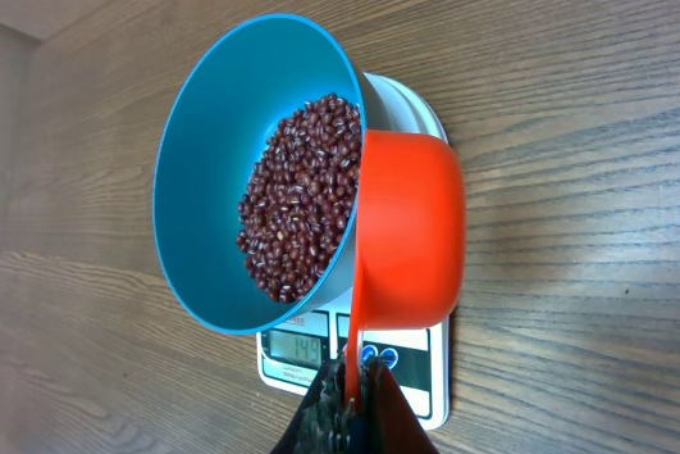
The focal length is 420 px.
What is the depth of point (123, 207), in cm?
50.2
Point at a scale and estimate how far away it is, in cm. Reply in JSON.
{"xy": [305, 341], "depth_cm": 29.2}
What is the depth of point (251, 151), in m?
0.295
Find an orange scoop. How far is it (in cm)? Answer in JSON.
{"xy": [410, 193], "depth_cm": 10.8}
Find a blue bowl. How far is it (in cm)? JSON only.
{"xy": [250, 82], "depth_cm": 26.2}
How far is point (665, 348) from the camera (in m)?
0.191
